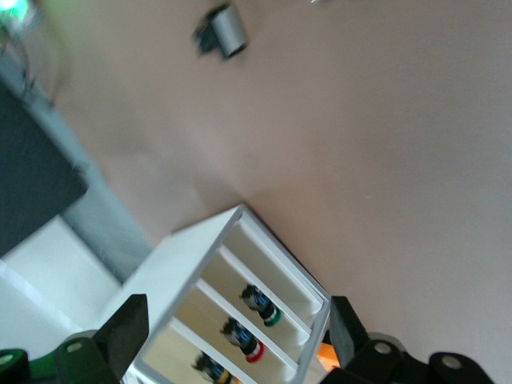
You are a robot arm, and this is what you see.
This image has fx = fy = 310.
(1) What is the distance that the fingertips are from the yellow button located at (x=210, y=370), in inches? No need to be exact. Number only.
Solution: 14
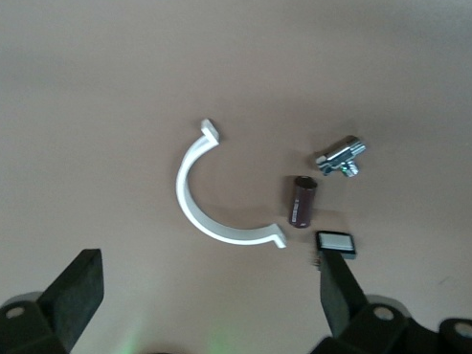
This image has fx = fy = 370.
(2) What is the distance that the fingertips are from the white curved clip located at (x=196, y=215), in inches? No need to be exact. Number only.
Solution: 13
